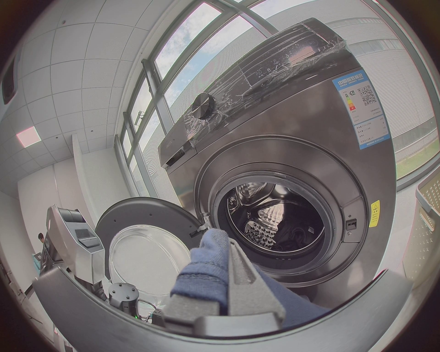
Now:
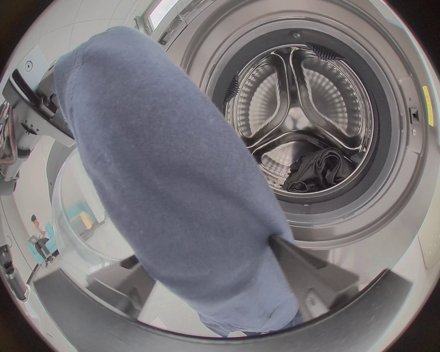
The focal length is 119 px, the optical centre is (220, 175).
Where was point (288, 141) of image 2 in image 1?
[277, 203]
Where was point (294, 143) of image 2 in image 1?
[282, 205]
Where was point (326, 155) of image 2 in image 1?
[295, 230]
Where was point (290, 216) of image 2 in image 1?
[268, 269]
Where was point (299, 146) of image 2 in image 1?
[286, 207]
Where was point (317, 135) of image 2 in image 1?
[299, 199]
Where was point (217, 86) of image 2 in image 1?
[221, 201]
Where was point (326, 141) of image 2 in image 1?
[307, 203]
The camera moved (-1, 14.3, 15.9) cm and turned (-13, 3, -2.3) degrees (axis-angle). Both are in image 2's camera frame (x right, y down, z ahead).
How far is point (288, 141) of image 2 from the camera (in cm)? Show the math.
In image 1: (277, 203)
Lens distortion: too large to triangulate
Estimated depth: about 38.7 cm
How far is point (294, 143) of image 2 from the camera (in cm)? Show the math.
In image 1: (282, 205)
Lens distortion: too large to triangulate
Estimated depth: about 37.3 cm
